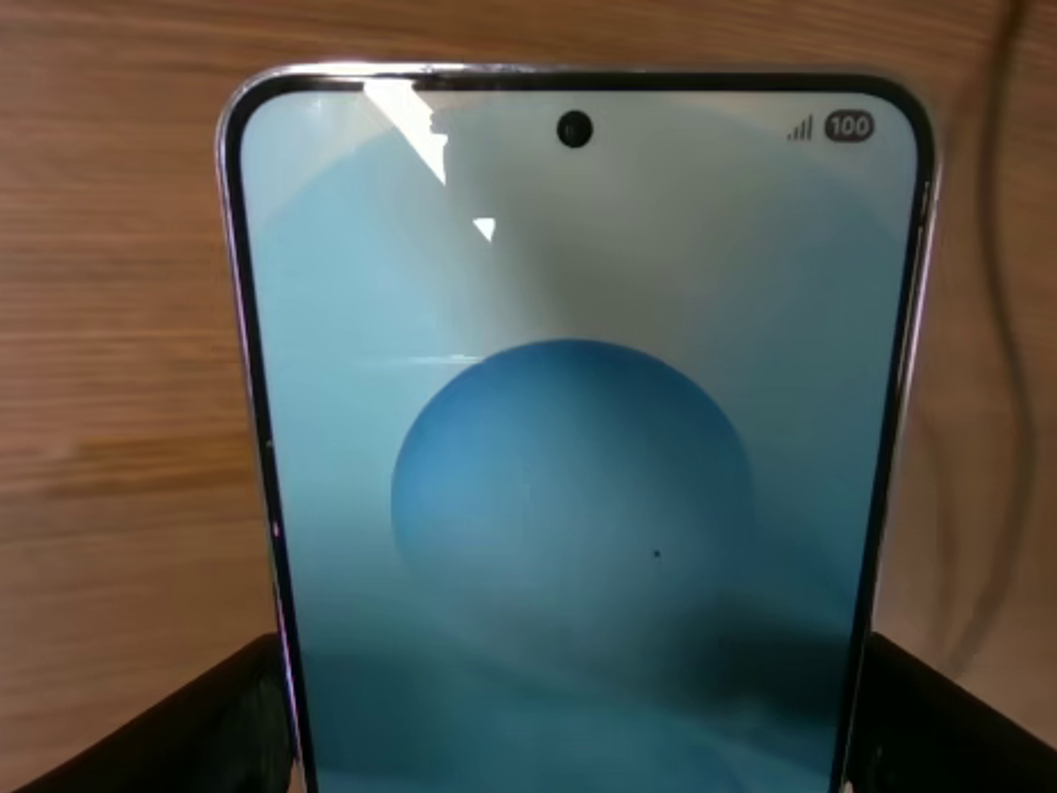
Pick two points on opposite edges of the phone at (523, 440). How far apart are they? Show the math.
True size ≈ 7.0 cm
Edges: (260, 440), (894, 440)
Size in pixels = 894 - 260 = 634 px
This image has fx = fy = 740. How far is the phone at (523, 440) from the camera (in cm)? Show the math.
Depth = focal length · true size / size in pixels = 740 · 7.0 / 634 = 8.2 cm
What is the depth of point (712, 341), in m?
0.078
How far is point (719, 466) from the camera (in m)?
0.082
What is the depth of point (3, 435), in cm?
17.8
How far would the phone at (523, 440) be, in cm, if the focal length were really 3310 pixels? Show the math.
Depth = focal length · true size / size in pixels = 3310 · 7.0 / 634 = 36.5 cm
